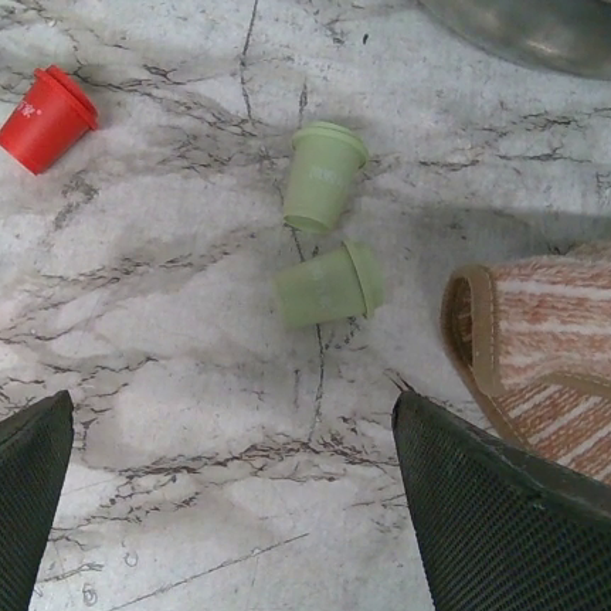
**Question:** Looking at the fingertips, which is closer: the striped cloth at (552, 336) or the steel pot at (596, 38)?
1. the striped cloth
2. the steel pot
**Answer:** 1

